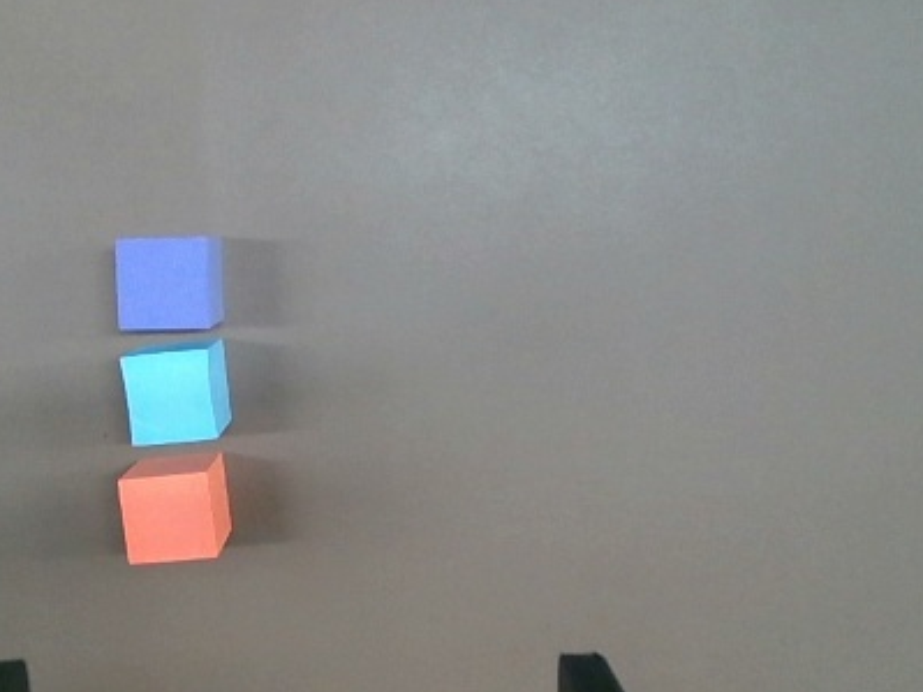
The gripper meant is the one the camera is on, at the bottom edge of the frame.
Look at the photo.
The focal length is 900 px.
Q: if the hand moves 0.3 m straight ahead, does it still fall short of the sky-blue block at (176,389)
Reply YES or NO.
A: YES
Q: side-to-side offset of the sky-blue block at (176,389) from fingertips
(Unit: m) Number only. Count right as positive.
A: -0.103
